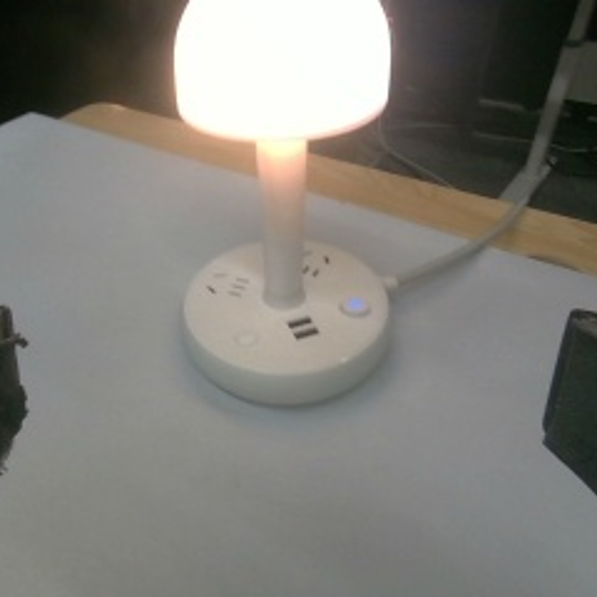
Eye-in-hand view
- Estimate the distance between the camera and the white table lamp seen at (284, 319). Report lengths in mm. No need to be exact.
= 291
